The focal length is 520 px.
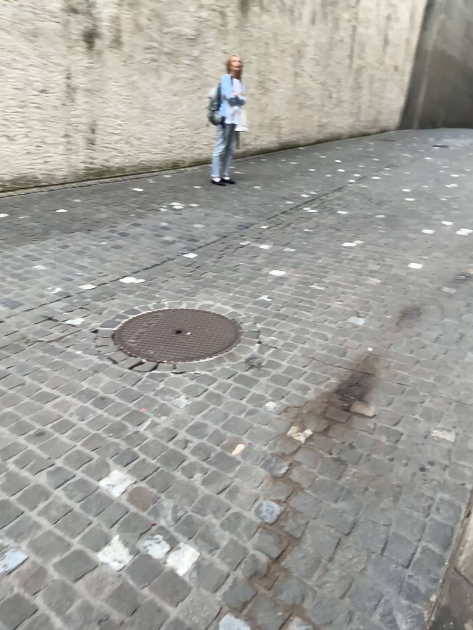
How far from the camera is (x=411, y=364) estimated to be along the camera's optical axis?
2750 mm

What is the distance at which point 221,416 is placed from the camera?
2.29 m

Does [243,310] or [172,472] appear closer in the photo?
[172,472]

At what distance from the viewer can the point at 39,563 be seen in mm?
1518

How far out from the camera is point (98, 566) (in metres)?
1.54

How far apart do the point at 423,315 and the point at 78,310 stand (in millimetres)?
2176

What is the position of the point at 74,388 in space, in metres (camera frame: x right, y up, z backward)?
(-0.75, -0.37, -2.42)

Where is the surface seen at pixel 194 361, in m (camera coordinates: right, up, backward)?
(-0.21, -0.28, -2.72)

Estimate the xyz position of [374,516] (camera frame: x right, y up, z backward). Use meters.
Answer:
(0.48, -0.73, -1.82)

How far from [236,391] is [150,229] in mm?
2841

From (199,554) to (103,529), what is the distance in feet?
1.04

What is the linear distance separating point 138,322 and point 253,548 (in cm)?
171

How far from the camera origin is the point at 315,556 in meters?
1.67

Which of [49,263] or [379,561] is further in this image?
[49,263]

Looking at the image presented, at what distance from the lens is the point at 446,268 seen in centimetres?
418

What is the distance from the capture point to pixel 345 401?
2428 millimetres

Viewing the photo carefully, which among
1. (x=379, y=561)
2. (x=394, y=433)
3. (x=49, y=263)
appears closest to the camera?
(x=379, y=561)

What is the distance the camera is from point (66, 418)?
86.3 inches

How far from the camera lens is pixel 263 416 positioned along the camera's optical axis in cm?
231

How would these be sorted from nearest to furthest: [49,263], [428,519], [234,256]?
[428,519], [49,263], [234,256]

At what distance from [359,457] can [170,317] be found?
5.00 ft

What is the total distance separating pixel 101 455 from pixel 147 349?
2.89ft
